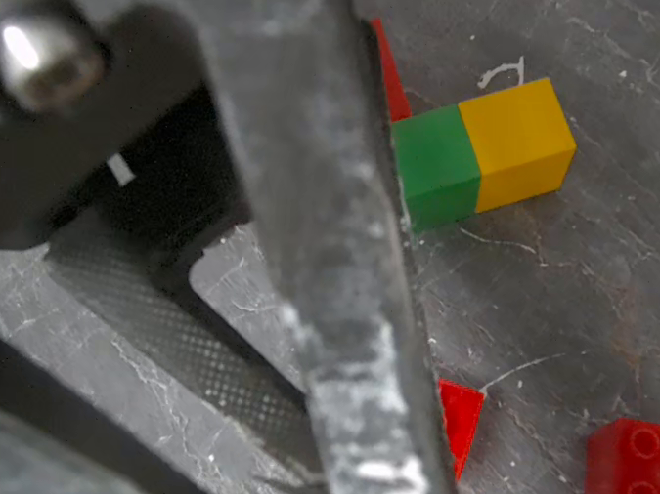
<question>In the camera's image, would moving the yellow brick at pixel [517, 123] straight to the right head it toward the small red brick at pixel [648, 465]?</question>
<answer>Yes.</answer>
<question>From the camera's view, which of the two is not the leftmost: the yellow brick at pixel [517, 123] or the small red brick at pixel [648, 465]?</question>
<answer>The small red brick.</answer>
